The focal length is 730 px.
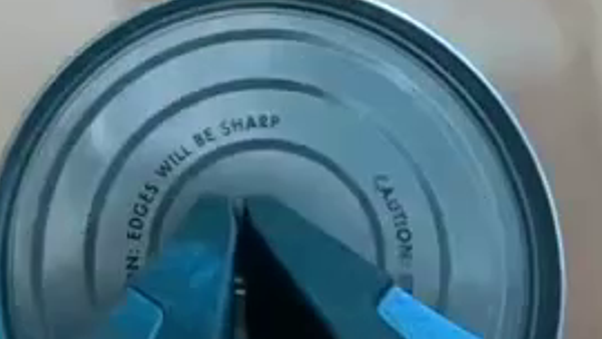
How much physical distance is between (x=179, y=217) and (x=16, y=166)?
26mm

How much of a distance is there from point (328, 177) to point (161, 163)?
2.6 cm

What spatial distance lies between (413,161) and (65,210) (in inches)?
2.11

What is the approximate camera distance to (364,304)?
74 millimetres

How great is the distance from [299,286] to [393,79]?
4.6cm

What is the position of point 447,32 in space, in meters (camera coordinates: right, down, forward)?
(0.027, -0.027, 0.144)

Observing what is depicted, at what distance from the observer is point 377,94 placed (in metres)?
0.113

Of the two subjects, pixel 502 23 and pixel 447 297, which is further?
pixel 502 23

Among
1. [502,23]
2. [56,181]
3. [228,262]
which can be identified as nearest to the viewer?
[228,262]

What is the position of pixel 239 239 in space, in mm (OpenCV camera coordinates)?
(-8, 9, 94)

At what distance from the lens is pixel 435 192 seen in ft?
0.377

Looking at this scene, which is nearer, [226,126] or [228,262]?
[228,262]

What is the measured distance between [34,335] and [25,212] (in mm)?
18

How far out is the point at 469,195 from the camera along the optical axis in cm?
11.6

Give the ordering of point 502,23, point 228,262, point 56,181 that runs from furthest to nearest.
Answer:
point 502,23 → point 56,181 → point 228,262

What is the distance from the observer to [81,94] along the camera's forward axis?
107 millimetres

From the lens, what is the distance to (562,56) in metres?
0.147

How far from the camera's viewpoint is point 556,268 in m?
0.118

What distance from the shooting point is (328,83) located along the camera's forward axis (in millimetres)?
112

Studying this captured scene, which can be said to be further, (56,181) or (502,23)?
(502,23)

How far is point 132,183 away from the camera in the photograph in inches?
4.29

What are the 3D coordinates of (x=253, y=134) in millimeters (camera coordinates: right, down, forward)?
(-8, -5, 111)

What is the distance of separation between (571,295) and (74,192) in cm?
9.2
